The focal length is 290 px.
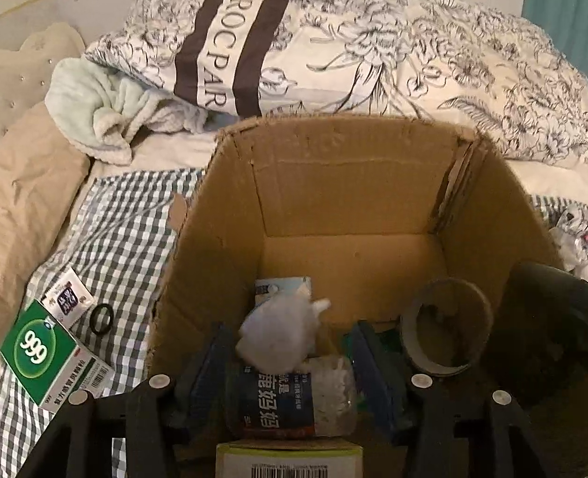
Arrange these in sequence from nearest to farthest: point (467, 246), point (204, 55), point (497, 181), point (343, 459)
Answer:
point (343, 459) → point (497, 181) → point (467, 246) → point (204, 55)

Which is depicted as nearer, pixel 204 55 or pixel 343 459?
pixel 343 459

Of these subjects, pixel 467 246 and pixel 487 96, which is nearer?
pixel 467 246

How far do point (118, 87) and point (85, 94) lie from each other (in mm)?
69

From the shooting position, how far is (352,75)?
34.6cm

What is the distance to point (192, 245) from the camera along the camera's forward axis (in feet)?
0.52

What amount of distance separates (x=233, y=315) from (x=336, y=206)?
148mm

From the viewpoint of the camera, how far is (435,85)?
1.154 ft

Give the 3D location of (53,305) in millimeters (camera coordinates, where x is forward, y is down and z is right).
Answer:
(265, 80, -307)

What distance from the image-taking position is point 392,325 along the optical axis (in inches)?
10.07

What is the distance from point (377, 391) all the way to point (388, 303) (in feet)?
0.66

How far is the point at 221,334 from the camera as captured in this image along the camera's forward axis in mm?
104

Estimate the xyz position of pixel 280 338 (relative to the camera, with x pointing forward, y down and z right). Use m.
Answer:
(0.184, 0.066, -0.009)

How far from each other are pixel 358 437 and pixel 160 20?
0.65 metres

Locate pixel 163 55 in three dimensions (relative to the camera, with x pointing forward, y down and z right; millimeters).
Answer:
(341, -280, -194)

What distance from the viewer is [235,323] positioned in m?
0.22

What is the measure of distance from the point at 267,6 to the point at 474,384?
1.724 ft

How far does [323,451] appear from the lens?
0.365 ft

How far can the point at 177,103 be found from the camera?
1.450 ft

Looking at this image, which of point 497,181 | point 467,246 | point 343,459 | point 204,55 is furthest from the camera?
point 204,55

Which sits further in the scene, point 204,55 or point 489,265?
point 204,55

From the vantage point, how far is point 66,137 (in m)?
0.39

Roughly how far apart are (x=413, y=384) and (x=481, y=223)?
0.666 feet
